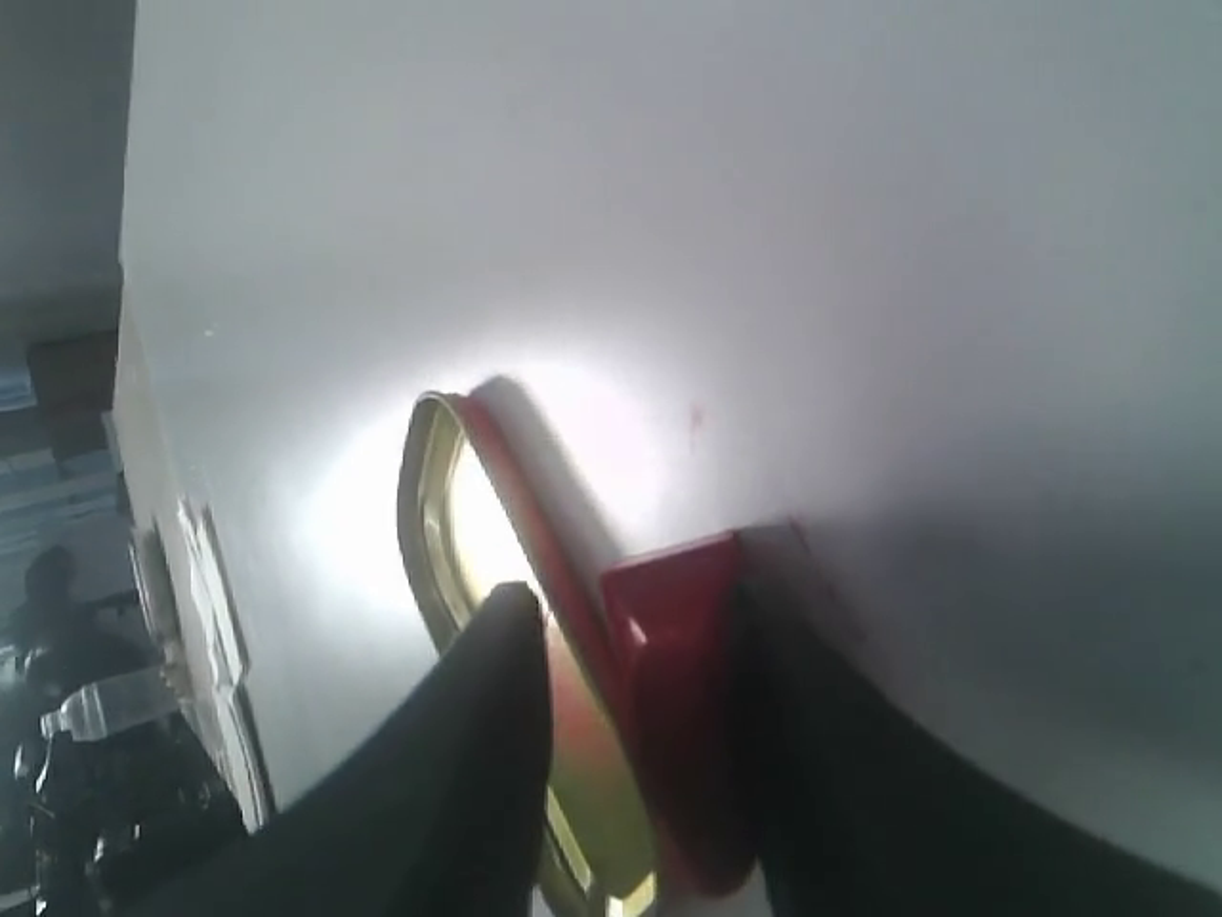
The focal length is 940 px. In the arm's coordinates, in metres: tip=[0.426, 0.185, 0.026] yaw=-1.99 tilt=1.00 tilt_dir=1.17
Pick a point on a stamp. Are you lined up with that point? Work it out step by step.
Stamp: pixel (678, 726)
Going straight down, the gripper lands at: (710, 643)
Offset right in the picture ≈ 0.017 m, ignoring height (the point only appears left of the landing spot because of the viewpoint)
Offset up in the picture ≈ 0.005 m, ignoring height (the point only appears below the landing spot because of the viewpoint)
Picture right, in the arm's axes = (cos(yaw), sin(yaw)) = (cos(-1.99), sin(-1.99)) = (-0.407, -0.913)
Picture up, in the arm's axes = (-sin(yaw), cos(yaw)) = (0.913, -0.407)
Move = offset right × picture right + offset up × picture up = 0.017 × (-0.407, -0.913) + 0.005 × (0.913, -0.407) = (-0.002, -0.018) m
New position = tip + move = (0.426, 0.185) + (-0.002, -0.018) = (0.424, 0.167) m
Length of the move = √((-0.002)² + (-0.018)²) = 0.018 m
Lined up (within 0.02 m)? 0.018 < 0.02, so yes
